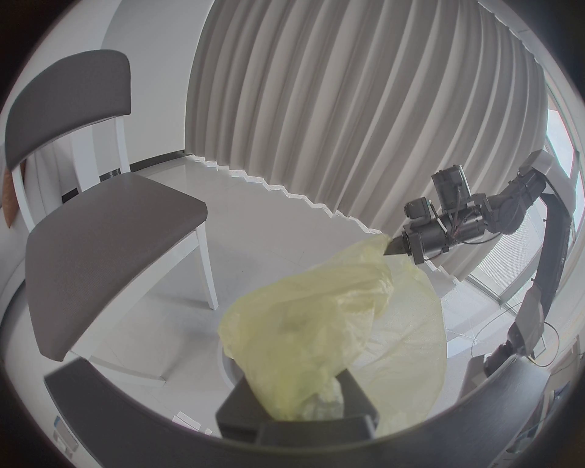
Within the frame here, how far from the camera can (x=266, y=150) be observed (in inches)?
52.57

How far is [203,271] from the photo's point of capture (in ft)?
1.27

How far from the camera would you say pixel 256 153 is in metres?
1.34

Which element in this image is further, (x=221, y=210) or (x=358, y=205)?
(x=358, y=205)

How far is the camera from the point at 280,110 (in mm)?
1075

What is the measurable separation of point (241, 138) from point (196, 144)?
658mm

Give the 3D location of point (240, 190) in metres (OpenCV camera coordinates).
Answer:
(-0.443, -0.380, 1.289)

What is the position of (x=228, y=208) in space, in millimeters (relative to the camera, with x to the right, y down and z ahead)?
(-451, -187, 1049)

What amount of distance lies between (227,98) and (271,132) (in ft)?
1.82

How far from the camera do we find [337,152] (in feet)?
3.61

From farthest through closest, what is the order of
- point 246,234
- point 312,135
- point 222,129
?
point 222,129 → point 312,135 → point 246,234

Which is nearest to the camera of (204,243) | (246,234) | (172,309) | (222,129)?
(204,243)

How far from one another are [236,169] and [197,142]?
642 mm

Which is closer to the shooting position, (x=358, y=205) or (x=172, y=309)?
(x=172, y=309)

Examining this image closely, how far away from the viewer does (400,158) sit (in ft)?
3.16

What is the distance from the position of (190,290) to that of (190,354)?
25.8cm

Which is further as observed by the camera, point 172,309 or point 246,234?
point 246,234

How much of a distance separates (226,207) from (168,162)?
1.20m

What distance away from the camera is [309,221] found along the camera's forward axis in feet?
3.92

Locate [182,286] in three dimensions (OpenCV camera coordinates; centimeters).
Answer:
(-45.9, 21.7, 56.0)

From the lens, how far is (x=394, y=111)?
31.26 inches

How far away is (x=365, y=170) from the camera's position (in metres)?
1.12

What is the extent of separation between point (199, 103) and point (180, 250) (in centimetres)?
185.8
